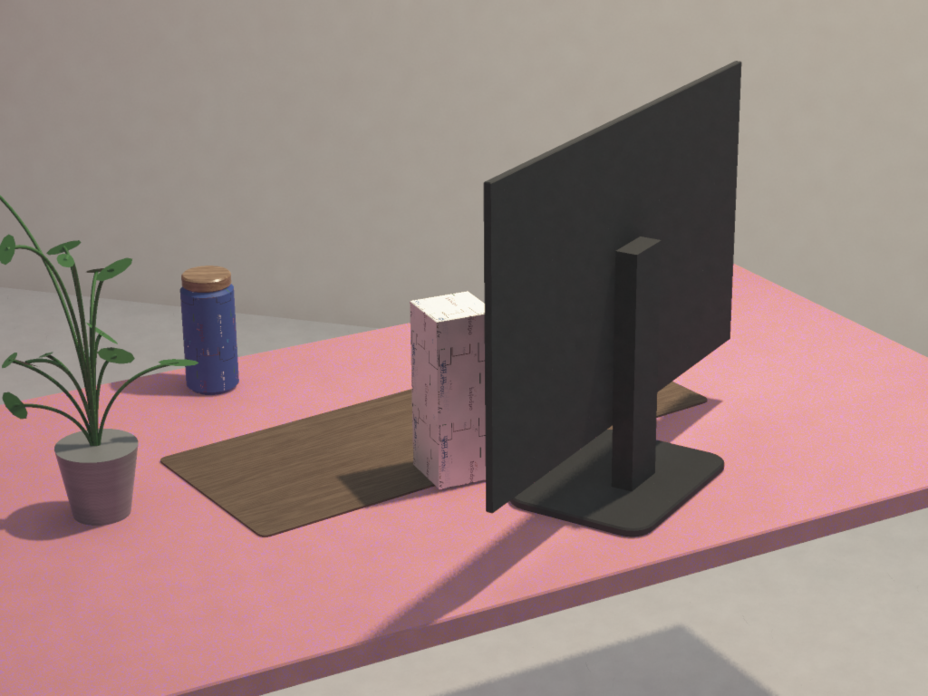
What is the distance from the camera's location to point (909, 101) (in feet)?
14.17

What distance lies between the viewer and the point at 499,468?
6.415 feet

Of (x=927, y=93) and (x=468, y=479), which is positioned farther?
(x=927, y=93)

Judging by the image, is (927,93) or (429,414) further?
(927,93)

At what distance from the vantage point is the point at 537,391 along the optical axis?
1.99 m

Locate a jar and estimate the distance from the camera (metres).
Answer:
(209, 330), 2.416 metres

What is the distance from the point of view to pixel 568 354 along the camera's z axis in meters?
2.04

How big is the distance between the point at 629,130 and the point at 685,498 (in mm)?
403

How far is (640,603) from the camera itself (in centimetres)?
362.3

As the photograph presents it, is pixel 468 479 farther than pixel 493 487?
Yes

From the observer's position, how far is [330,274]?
491.3 centimetres

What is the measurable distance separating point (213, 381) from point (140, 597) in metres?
0.51

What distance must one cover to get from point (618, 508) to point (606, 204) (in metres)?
0.33

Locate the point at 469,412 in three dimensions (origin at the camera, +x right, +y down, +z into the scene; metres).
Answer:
(0.006, 0.070, 2.176)

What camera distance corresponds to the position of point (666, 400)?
241.7cm

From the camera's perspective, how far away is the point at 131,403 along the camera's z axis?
7.976ft

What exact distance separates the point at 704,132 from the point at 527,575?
1.795ft

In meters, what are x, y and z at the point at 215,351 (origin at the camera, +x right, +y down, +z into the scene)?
(-0.301, 0.004, 2.427)
